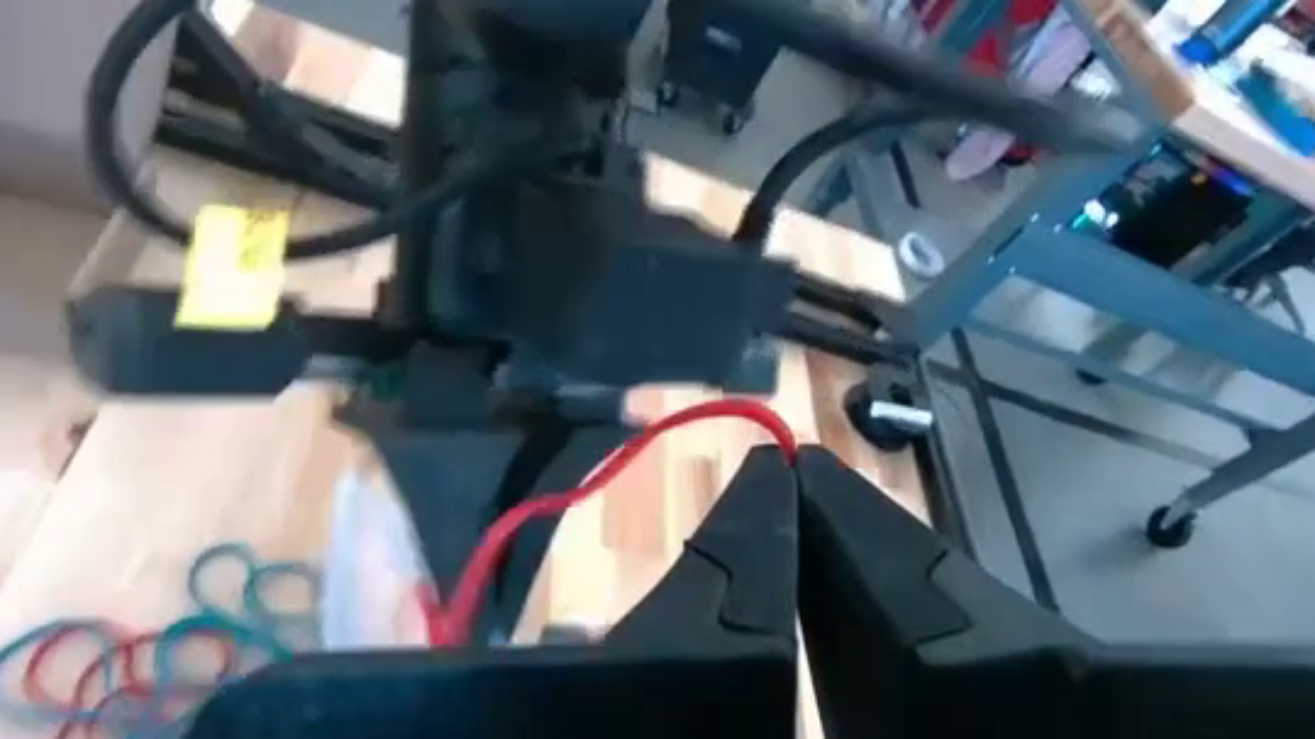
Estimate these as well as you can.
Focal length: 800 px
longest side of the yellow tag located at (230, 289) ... 2.2 cm
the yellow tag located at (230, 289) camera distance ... 14.3 cm
